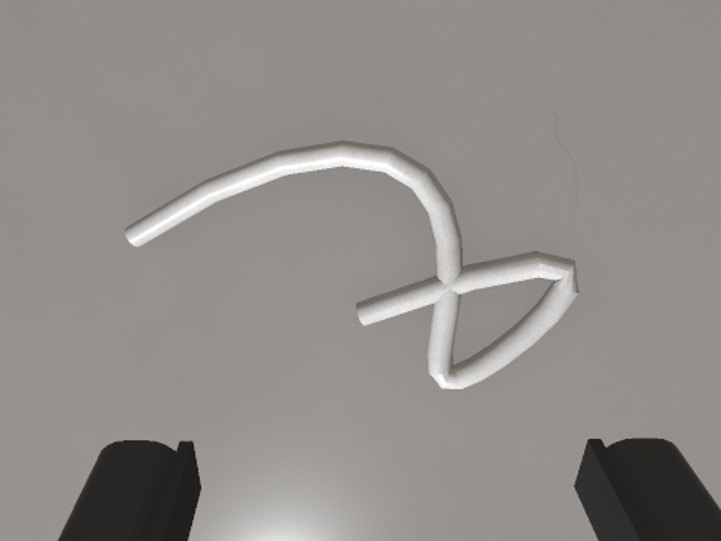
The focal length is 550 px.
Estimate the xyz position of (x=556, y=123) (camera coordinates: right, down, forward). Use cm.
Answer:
(4.9, -3.7, 14.0)

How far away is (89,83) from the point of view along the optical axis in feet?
0.520

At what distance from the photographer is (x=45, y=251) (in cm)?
17.2

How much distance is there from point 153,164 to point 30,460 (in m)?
0.116

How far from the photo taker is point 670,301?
0.475ft

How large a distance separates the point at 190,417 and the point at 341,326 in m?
0.060

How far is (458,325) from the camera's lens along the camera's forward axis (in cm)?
15.5

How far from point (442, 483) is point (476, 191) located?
0.086 metres

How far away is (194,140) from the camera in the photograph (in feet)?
0.515

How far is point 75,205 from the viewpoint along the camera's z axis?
0.549 feet

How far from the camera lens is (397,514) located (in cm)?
17.1

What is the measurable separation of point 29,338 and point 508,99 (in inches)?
6.52

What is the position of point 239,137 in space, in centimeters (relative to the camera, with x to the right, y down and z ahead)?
(-3.4, -3.7, 15.5)

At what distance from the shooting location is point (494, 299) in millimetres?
152

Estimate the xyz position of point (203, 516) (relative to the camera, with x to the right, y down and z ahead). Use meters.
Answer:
(-0.052, 0.082, 0.183)

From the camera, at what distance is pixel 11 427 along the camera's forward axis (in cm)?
18.9
